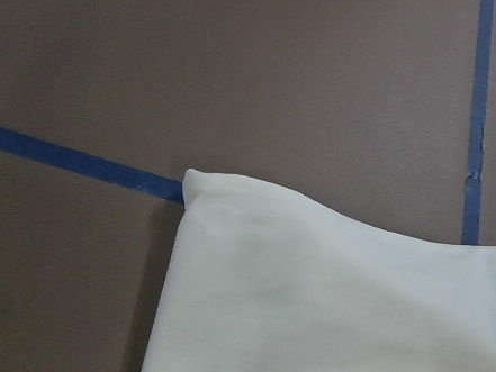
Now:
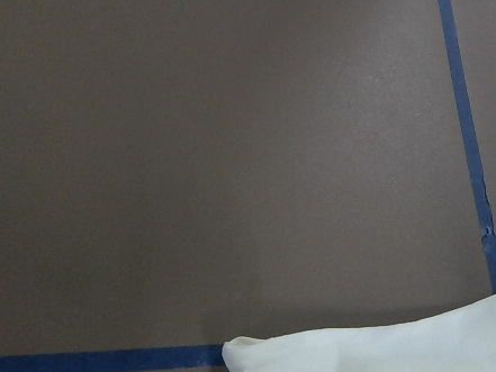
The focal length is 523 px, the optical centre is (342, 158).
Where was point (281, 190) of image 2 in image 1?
[277, 63]
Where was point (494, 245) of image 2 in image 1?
[476, 187]
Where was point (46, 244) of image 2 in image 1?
[32, 30]
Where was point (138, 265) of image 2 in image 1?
[113, 78]
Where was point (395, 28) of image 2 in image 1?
out of view
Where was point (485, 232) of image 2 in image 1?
[470, 174]
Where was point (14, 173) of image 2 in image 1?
out of view
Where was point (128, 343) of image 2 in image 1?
[76, 142]
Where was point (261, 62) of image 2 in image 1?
out of view
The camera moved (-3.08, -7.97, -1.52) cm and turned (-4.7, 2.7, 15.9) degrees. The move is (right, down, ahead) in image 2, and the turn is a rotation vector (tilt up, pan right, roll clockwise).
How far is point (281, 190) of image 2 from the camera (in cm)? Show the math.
Same point in image 1: (277, 63)
Lens distortion: small
Without the rotation = (277, 63) rotated by (4.7, -2.7, -15.9) degrees = (221, 43)
Shift in y = 43 - 190 = -147 px
Pixels from centre = 43 - 158 = -115 px
Depth = (focal length × move down - pixels from centre × move ahead) / shift = (523 × (-7.97) - (-115) × (-1.52)) / (-147) = (-4168.31 - 174.8) / (-147) = -4343.11 / (-147) = 29.5 cm
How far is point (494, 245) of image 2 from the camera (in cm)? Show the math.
Same point in image 1: (476, 187)
Lens distortion: small
Without the rotation = (476, 187) rotated by (4.7, -2.7, -15.9) degrees = (447, 110)
Shift in y = 110 - 245 = -135 px
Pixels from centre = 110 - 158 = -48 px
Depth = (focal length × move down - pixels from centre × move ahead) / shift = (523 × (-7.97) - (-48) × (-1.52)) / (-135) = (-4168.31 - 72.96) / (-135) = -4241.27 / (-135) = 31.4 cm
